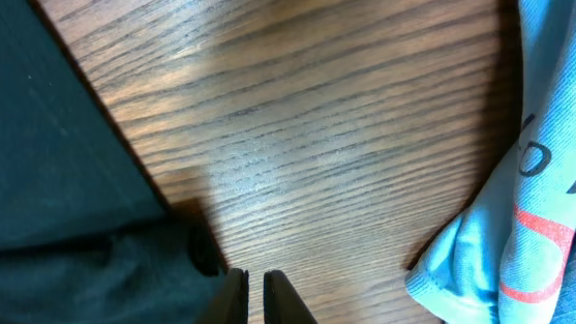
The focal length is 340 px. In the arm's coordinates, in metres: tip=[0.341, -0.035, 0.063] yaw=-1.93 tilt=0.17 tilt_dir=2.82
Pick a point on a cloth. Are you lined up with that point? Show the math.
Cloth: at (486, 275)
Where the gripper would land: (254, 153)
Offset right in the picture ≈ 0.115 m
Offset up in the picture ≈ -0.057 m
Picture right, in the arm's axes = (cos(yaw), sin(yaw)) = (cos(-1.93), sin(-1.93)) = (-0.352, -0.936)
Picture up, in the arm's axes = (-sin(yaw), cos(yaw)) = (0.936, -0.352)
Move = offset right × picture right + offset up × picture up = 0.115 × (-0.352, -0.936) + (-0.057) × (0.936, -0.352) = (-0.094, -0.088) m
Target = tip + move = (0.341, -0.035) + (-0.094, -0.088) = (0.247, -0.123) m
Distance to move = √((-0.094)² + (-0.088)²) = 0.129 m
Lined up (within 0.02 m)? 0.129 ≥ 0.02, so no
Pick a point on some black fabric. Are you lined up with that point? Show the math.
Black fabric: at (52, 280)
Where the gripper would land: (254, 153)
Offset right in the picture ≈ -0.118 m
Offset up in the picture ≈ -0.084 m
Picture right, in the arm's axes = (cos(yaw), sin(yaw)) = (cos(-1.93), sin(-1.93)) = (-0.352, -0.936)
Picture up, in the arm's axes = (-sin(yaw), cos(yaw)) = (0.936, -0.352)
Move = offset right × picture right + offset up × picture up = -0.118 × (-0.352, -0.936) + (-0.084) × (0.936, -0.352) = (-0.037, 0.140) m
Target = tip + move = (0.341, -0.035) + (-0.037, 0.140) = (0.304, 0.105) m
Distance to move = √((-0.037)² + 0.140²) = 0.145 m
Lined up (within 0.02 m)? 0.145 ≥ 0.02, so no
